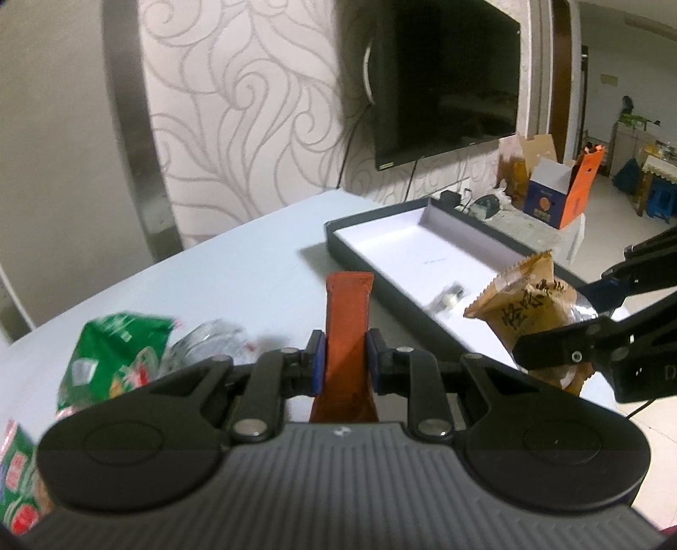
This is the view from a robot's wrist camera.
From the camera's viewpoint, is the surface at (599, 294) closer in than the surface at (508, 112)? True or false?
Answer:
true
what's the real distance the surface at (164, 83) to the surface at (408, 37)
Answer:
approximately 52.6 centimeters
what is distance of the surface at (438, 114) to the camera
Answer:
approximately 75.0 centimeters
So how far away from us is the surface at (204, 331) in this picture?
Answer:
approximately 23.2 centimeters
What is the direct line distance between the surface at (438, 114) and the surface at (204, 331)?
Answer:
approximately 77.8 centimeters
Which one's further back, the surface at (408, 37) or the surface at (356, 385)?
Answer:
the surface at (408, 37)
